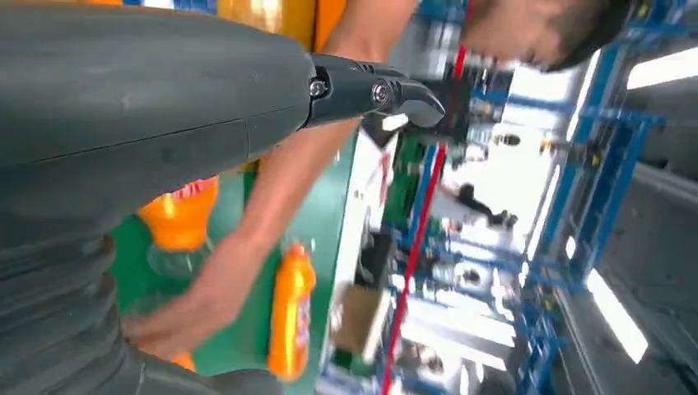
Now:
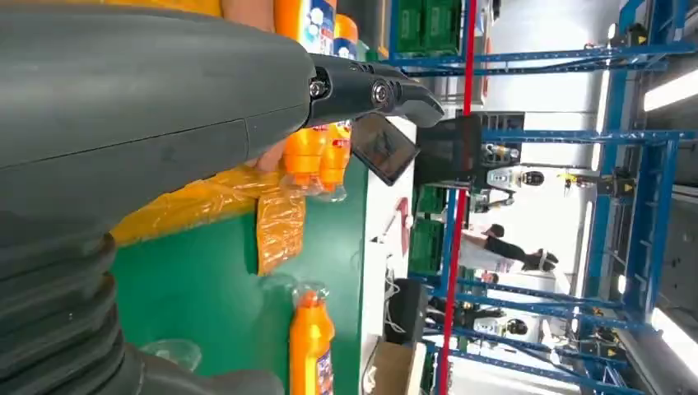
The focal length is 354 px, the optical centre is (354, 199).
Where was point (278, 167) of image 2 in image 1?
hidden
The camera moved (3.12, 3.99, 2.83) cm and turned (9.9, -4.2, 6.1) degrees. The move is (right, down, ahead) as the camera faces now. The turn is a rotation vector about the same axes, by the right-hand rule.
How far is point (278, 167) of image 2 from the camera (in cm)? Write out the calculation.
In image 1: hidden, so can't triangulate
Estimated depth ≈ 52.8 cm
